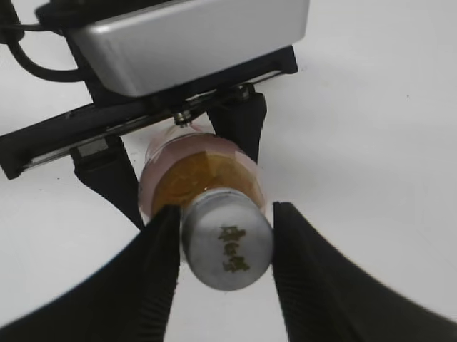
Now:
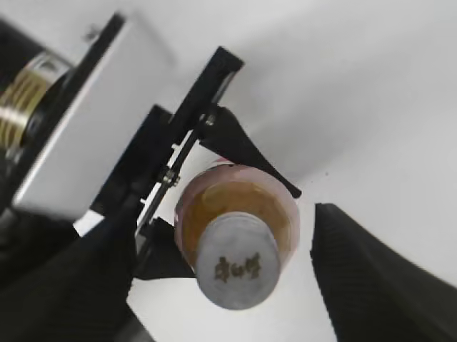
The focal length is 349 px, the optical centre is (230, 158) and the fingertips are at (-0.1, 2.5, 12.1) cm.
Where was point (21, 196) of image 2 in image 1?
[111, 27]
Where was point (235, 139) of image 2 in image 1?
[253, 124]
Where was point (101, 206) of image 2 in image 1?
[97, 91]
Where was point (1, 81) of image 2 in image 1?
out of view
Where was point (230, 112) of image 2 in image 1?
[264, 101]
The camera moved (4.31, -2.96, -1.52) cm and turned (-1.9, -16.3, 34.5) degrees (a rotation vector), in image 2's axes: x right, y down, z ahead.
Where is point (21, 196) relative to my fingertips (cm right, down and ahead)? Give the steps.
Match in image 1: (111, 27)
Lens distortion: small
Without the rotation = (111, 27) rotated by (1.9, 16.3, -34.5) degrees = (157, 82)
Disparity in x = 157 - 21 = 136 px
Pixels from centre = 157 - 230 = -73 px
Depth = (focal length * move right - pixels from centre * move ahead) / disparity = (349 * 4.31 - (-73) * (-1.52)) / 136 = (1504.19 - 110.96) / 136 = 1393.23 / 136 = 10.2 cm
Right of the camera = (x - centre x) * depth / focal length = (21 - 230) * 10.2 / 349 = -6.1 cm
Down from the camera = (y - centre y) * depth / focal length = (196 - 158) * 10.2 / 349 = 1.1 cm
Offset = (right, down, depth) - fingertips = (-6.1, 1.1, 10.2) - (-0.1, 2.5, 12.1) = (-6.0, -1.4, -1.9) cm
Between the fingers? no
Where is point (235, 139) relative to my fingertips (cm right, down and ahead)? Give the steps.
Match in image 1: (253, 124)
Lens distortion: small
Without the rotation = (253, 124) rotated by (1.9, 16.3, -34.5) degrees = (323, 73)
Disparity in x = 323 - 235 = 88 px
Pixels from centre = 323 - 230 = 93 px
Depth = (focal length * move right - pixels from centre * move ahead) / disparity = (349 * 4.31 - 93 * (-1.52)) / 88 = (1504.19 - (-141.36)) / 88 = 1645.55 / 88 = 18.7 cm
Right of the camera = (x - centre x) * depth / focal length = (235 - 230) * 18.7 / 349 = 0.3 cm
Down from the camera = (y - centre y) * depth / focal length = (139 - 158) * 18.7 / 349 = -1.0 cm
Offset = (right, down, depth) - fingertips = (0.3, -1.0, 18.7) - (-0.1, 2.5, 12.1) = (0.4, -3.5, 6.6) cm
Between the fingers? no
